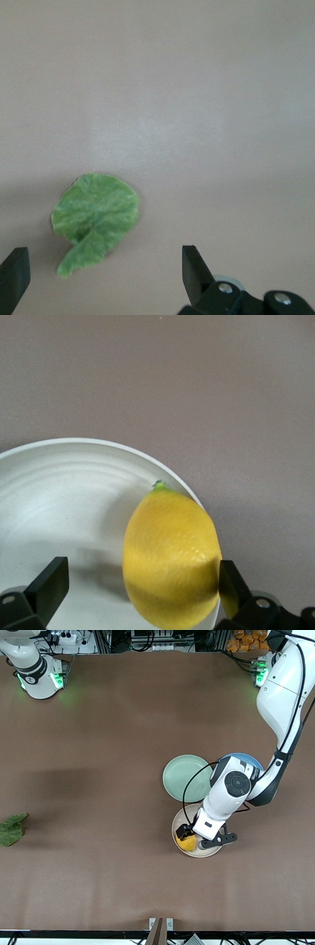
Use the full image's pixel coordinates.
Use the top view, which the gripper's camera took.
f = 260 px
the lettuce at pixel x=95, y=224 forward offset from the fingertips along the gripper's pointing direction:
0.187 meters
side offset from the fingertips to the lettuce at pixel x=95, y=224:
0.026 meters left
